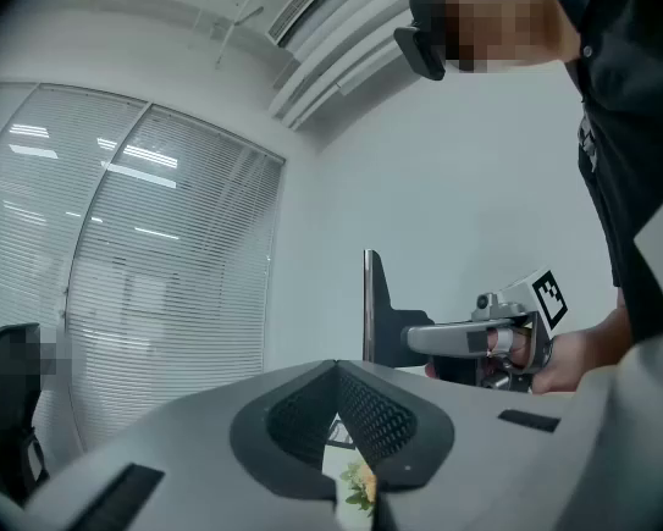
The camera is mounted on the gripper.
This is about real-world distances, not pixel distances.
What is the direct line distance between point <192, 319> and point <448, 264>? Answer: 123.5 cm
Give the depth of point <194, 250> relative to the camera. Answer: 89.8 cm
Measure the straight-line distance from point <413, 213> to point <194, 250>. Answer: 115.0 cm
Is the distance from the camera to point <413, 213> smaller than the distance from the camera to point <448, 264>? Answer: no
